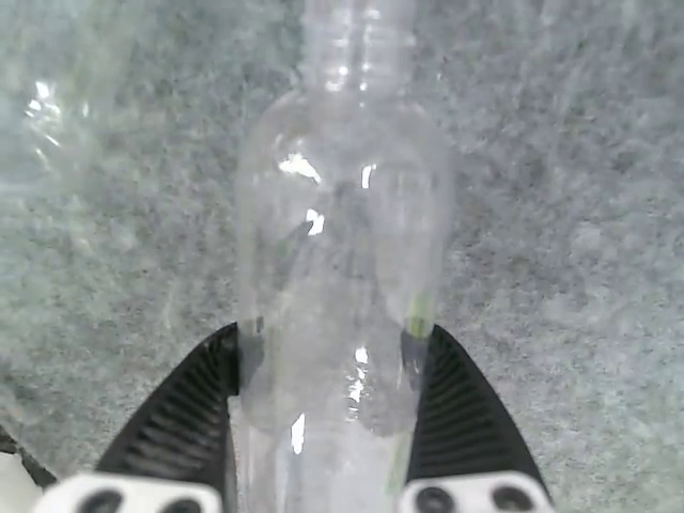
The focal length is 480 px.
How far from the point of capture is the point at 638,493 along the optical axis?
0.602 ft

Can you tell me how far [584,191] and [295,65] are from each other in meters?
0.086

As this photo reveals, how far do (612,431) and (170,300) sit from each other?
0.157 metres

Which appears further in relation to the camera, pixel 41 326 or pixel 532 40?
pixel 41 326

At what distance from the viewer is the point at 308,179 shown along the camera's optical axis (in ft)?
0.401

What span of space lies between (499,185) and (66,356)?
14.4 centimetres

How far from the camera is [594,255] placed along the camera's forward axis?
14.3cm

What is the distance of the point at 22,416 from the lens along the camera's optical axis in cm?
16.5

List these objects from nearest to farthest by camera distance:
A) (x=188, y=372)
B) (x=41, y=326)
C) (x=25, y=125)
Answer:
(x=188, y=372)
(x=25, y=125)
(x=41, y=326)

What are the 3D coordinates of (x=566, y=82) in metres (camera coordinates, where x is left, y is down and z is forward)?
(-0.055, -0.045, 0.124)

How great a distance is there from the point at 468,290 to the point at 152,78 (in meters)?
0.106

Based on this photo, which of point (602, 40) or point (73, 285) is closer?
point (602, 40)

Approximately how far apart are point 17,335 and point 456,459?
0.465 ft

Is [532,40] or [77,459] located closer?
[532,40]

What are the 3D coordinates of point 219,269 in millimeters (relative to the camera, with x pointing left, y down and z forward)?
(39, 4, 144)

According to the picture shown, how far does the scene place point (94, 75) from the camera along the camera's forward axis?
0.122m

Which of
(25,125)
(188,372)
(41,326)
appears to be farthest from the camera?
(41,326)

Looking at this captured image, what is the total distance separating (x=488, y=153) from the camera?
0.429 feet

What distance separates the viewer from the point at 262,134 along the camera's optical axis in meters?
0.123

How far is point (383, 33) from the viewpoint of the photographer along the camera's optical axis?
0.113 metres

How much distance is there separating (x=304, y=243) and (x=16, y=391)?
0.116 metres

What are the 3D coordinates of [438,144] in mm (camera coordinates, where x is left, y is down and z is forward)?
(-23, -30, 126)

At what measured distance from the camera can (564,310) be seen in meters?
0.151
